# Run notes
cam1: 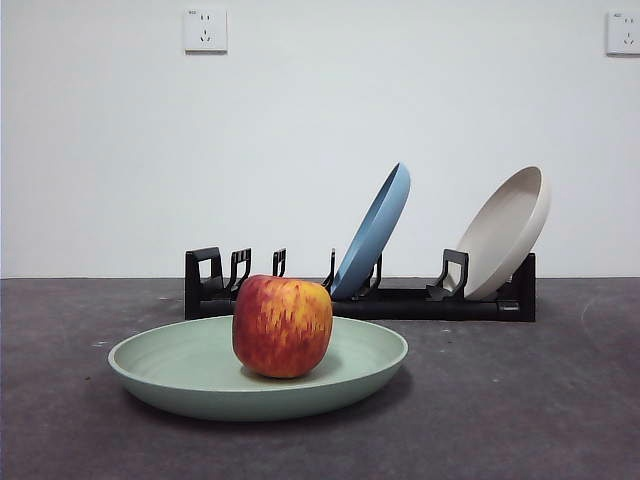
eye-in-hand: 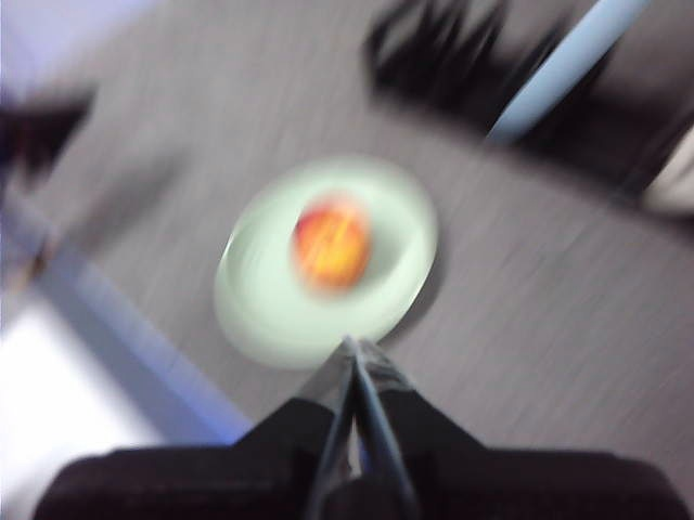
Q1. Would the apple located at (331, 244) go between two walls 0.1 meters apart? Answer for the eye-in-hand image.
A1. Yes.

